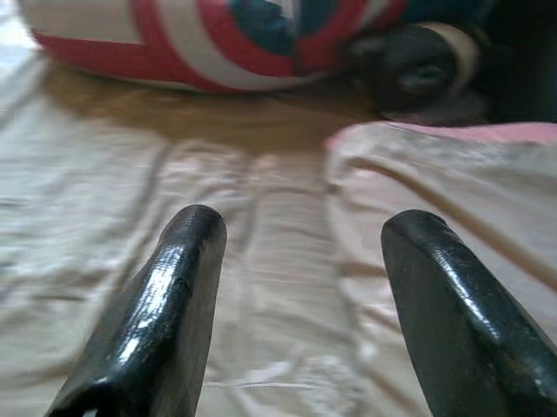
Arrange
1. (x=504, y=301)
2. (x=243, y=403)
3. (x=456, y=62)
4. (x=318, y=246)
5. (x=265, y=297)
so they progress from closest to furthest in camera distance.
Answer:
(x=504, y=301), (x=243, y=403), (x=265, y=297), (x=318, y=246), (x=456, y=62)

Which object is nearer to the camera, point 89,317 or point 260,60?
point 89,317

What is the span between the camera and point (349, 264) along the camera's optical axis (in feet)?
1.325

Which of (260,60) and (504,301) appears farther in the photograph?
(260,60)

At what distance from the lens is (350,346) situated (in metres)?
0.384

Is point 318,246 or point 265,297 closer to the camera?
point 265,297

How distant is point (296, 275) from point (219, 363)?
0.140 meters

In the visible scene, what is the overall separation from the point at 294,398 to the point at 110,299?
232 mm

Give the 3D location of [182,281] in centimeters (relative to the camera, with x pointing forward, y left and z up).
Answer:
(6.4, 1.8, -1.3)

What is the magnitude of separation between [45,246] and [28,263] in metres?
0.028

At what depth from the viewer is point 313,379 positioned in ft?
1.181

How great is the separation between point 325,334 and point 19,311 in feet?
1.110

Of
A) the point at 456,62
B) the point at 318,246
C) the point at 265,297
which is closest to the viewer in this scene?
the point at 265,297

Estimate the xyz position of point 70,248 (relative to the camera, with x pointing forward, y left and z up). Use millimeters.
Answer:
(439, 262, -50)

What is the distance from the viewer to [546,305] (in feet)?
1.020

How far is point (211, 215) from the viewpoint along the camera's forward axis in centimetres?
9.6

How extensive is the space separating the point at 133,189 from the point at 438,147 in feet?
1.431

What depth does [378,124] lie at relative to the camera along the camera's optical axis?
509 mm

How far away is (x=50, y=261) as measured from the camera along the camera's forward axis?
0.424 metres

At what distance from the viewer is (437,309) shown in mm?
72

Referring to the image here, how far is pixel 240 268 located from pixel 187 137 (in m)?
0.274

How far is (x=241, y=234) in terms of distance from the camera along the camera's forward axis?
1.601ft

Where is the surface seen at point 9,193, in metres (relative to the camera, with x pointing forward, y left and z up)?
(0.488, 0.377, 0.022)
